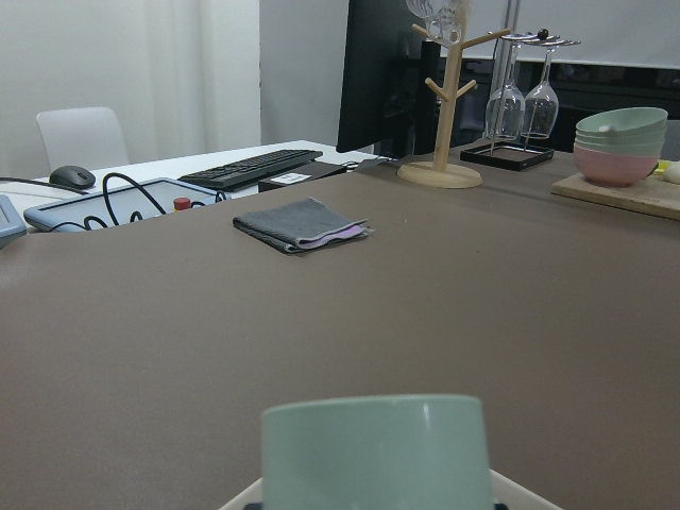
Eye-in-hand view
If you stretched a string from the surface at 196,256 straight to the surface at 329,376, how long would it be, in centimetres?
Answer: 24.2 cm
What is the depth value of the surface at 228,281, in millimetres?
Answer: 465 mm
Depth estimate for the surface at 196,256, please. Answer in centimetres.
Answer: 51.3 cm
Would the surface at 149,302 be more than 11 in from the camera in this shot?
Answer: yes
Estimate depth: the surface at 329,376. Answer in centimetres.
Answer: 33.6 cm
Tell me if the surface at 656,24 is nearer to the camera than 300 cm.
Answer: yes
